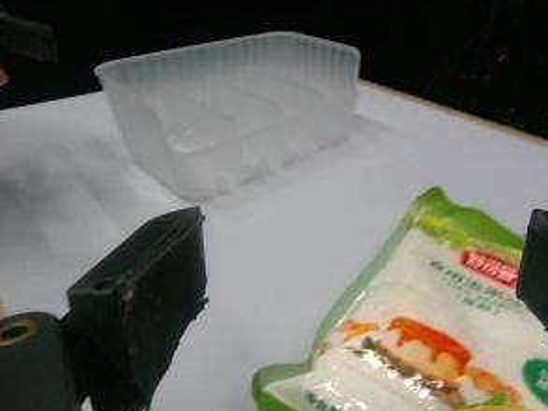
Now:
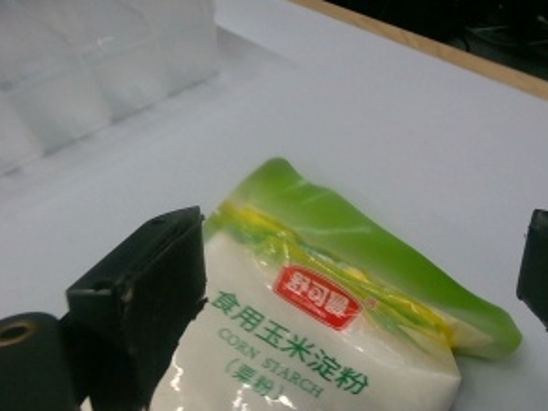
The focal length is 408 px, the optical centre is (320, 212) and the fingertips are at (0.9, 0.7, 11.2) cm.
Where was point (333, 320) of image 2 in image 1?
[506, 282]
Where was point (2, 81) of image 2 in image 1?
[225, 132]
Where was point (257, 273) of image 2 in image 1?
[446, 253]
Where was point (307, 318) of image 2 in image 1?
[489, 280]
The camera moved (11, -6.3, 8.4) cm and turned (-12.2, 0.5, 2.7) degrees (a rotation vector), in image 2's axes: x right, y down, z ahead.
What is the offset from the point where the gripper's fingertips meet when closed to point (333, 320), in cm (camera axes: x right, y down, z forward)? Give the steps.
Same point in image 1: (506, 282)
Lens distortion: small
Without the rotation = (506, 282) rotated by (12.2, -0.5, -2.7) degrees = (501, 186)
Disparity in x = 501 − 333 = 168 px
Pixels from centre = 501 − 320 = 181 px
Depth = (focal length × move right − pixels from centre × move ahead) / disparity = (408 × 11 − 181 × 8.4) / 168 = (4488 − 1520.4) / 168 = 2967.6 / 168 = 17.7 cm
Right of the camera = (x − centre x) × depth / focal length = (333 − 320) × 17.7 / 408 = 0.6 cm
Down from the camera = (y − centre y) × depth / focal length = (320 − 212) × 17.7 / 408 = 4.7 cm
From the fingertips = (right, down, depth) − fingertips = (0.6, 4.7, 17.7) − (0.9, 0.7, 11.2) = (-0.3, 4.0, 6.5) cm
Between the fingers? no
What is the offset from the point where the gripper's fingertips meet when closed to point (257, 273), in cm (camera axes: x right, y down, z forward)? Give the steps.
Same point in image 1: (446, 253)
Lens distortion: small
Without the rotation = (446, 253) rotated by (12.2, -0.5, -2.7) degrees = (442, 160)
Disparity in x = 442 − 257 = 185 px
Pixels from centre = 442 − 320 = 122 px
Depth = (focal length × move right − pixels from centre × move ahead) / disparity = (408 × 11 − 122 × 8.4) / 185 = (4488 − 1024.8) / 185 = 3463.2 / 185 = 18.7 cm
Right of the camera = (x − centre x) × depth / focal length = (257 − 320) × 18.7 / 408 = -2.9 cm
Down from the camera = (y − centre y) × depth / focal length = (273 − 212) × 18.7 / 408 = 2.8 cm
From the fingertips = (right, down, depth) − fingertips = (-2.9, 2.8, 18.7) − (0.9, 0.7, 11.2) = (-3.8, 2.1, 7.5) cm
Between the fingers? no
